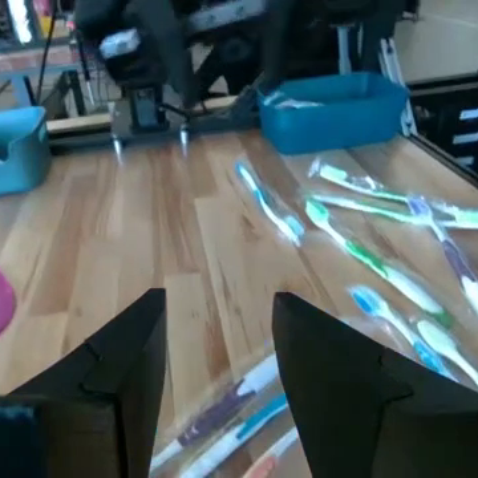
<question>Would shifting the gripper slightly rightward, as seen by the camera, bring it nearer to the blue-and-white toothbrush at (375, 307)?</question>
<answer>yes</answer>
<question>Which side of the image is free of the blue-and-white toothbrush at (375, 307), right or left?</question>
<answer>left</answer>
